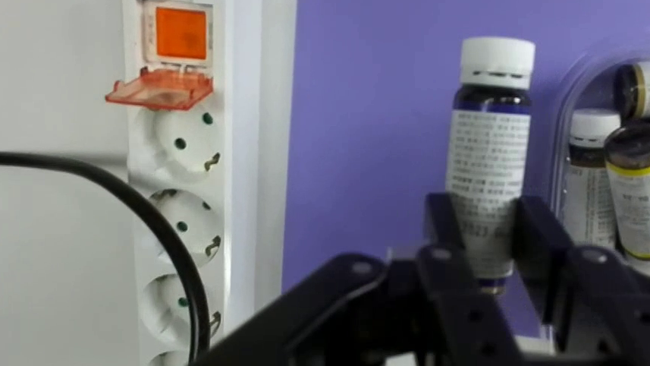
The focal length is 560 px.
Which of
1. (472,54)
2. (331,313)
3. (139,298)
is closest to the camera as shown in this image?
(331,313)

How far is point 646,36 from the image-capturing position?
0.761ft

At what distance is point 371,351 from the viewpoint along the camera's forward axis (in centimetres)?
12.1

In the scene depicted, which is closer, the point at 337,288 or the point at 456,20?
the point at 337,288

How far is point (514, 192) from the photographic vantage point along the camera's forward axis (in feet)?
0.536

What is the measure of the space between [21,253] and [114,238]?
57 millimetres

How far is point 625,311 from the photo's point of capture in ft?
0.310

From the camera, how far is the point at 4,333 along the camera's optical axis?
0.351m

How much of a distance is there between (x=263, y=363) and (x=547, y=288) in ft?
0.254

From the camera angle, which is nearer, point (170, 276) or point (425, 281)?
point (425, 281)

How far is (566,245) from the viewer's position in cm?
13.0

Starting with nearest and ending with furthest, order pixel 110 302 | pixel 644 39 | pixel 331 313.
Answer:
pixel 331 313, pixel 644 39, pixel 110 302

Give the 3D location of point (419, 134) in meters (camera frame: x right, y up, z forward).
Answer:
(0.046, 0.024, 0.267)

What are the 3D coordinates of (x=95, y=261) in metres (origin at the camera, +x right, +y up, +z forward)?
(-0.125, -0.043, 0.324)

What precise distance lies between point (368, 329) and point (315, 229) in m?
0.175

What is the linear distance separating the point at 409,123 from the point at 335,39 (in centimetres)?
5.3

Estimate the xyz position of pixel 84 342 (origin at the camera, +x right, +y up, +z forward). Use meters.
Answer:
(-0.138, -0.092, 0.343)

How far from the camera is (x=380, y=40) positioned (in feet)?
0.842

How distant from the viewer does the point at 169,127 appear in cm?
26.7

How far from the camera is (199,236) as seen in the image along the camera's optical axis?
279mm

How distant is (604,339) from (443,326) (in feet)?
0.098

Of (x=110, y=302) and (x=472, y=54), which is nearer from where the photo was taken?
(x=472, y=54)

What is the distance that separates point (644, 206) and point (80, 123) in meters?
0.270
